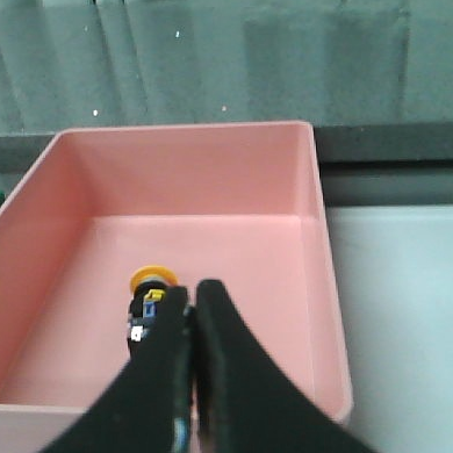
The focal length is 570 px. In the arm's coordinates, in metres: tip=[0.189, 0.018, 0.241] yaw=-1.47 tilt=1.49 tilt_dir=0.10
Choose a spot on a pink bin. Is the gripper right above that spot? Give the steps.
Pink bin: pixel (14, 349)
Spot straight below the gripper: below the picture
Error right in the picture ≈ -0.151 m
Error up in the picture ≈ 0.237 m
Picture right, in the arm's axes = (cos(yaw), sin(yaw)) = (cos(-1.47), sin(-1.47)) = (0.101, -0.995)
Picture up, in the arm's axes = (-sin(yaw), cos(yaw)) = (0.995, 0.101)
Move = error right · picture right + error up · picture up = -0.151 · (0.101, -0.995) + 0.237 · (0.995, 0.101) = (0.221, 0.174) m
Target = tip + move = (0.189, 0.018) + (0.221, 0.174) = (0.410, 0.192) m
Distance to move = √(0.221² + 0.174²) = 0.281 m
Lined up (within 0.02 m)? 0.281 ≥ 0.02, so no
